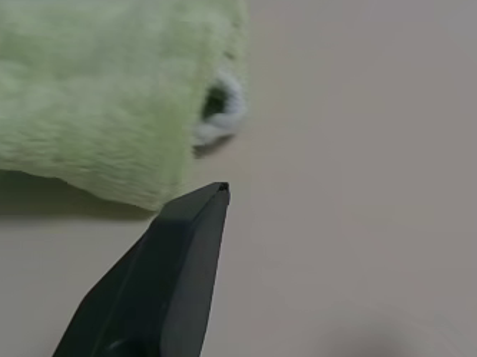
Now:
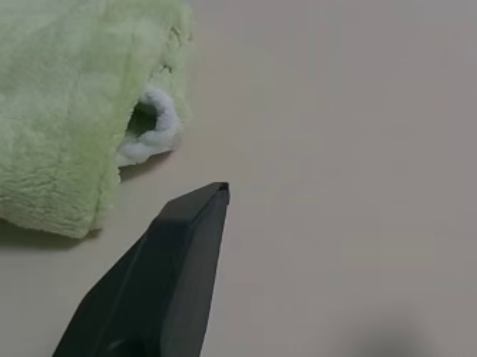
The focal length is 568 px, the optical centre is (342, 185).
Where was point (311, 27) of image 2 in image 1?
[360, 24]
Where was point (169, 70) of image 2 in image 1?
[231, 60]
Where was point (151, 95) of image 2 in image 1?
[222, 80]
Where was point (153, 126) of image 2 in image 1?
[221, 110]
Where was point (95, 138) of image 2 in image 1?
[175, 117]
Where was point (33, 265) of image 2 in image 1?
[111, 234]
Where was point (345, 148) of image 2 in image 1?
[399, 135]
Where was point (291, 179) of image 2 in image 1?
[349, 163]
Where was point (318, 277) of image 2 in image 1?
[378, 251]
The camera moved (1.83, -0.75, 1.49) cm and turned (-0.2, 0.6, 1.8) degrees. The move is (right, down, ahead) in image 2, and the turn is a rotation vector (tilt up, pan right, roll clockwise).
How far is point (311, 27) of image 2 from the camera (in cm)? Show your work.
Same point in image 1: (360, 24)
Lens distortion: small
Corrected for the turn = (360, 24) rotated by (0.2, -0.6, -1.8) degrees = (349, 22)
Disparity in x = 349 - 311 = 38 px
Pixels from centre = 349 - 342 = 7 px
Depth = (focal length * move right - pixels from centre * move ahead) / disparity = (568 * 1.83 - 7 * 1.49) / 38 = (1039.44 - 10.43) / 38 = 1029.01 / 38 = 27.1 cm
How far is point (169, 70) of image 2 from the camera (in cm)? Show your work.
Same point in image 1: (231, 60)
Lens distortion: small
Corrected for the turn = (231, 60) rotated by (0.2, -0.6, -1.8) degrees = (221, 61)
Disparity in x = 221 - 169 = 52 px
Pixels from centre = 221 - 342 = -121 px
Depth = (focal length * move right - pixels from centre * move ahead) / disparity = (568 * 1.83 - (-121) * 1.49) / 52 = (1039.44 - (-180.29)) / 52 = 1219.73 / 52 = 23.5 cm
